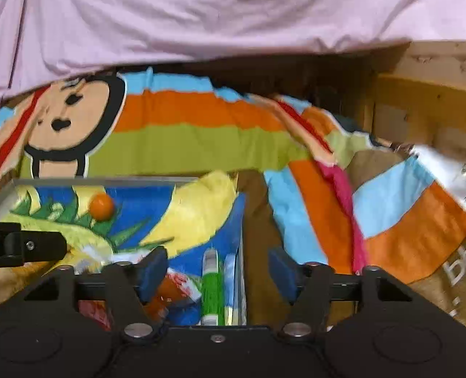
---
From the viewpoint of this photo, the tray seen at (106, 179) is 33.0 centimetres away.
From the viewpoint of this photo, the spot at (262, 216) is 29.6 centimetres away.
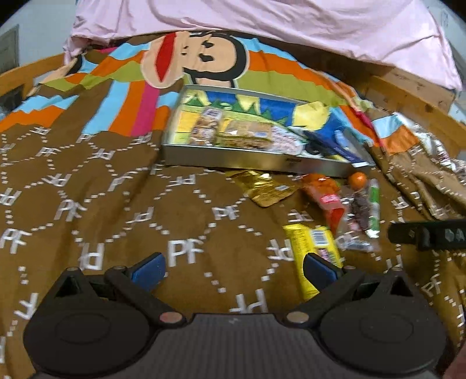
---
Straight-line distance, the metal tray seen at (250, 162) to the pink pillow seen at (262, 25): 54.2 centimetres.
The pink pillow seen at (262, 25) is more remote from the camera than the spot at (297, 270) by 31.2 centimetres.
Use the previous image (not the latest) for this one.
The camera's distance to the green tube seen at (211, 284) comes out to 21.3 centimetres.
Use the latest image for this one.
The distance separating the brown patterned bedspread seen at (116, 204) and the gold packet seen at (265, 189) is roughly 18.5 centimetres.
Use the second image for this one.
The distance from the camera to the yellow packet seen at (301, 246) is 21.0 centimetres.
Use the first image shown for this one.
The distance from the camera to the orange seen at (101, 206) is 30.1 centimetres.
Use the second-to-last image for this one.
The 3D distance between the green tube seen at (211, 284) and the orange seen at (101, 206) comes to 17.7 centimetres.
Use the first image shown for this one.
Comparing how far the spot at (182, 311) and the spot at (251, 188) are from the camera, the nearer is the spot at (182, 311).
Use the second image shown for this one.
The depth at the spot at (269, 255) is 20.1 centimetres.
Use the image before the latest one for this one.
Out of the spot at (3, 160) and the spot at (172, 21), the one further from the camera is the spot at (172, 21).
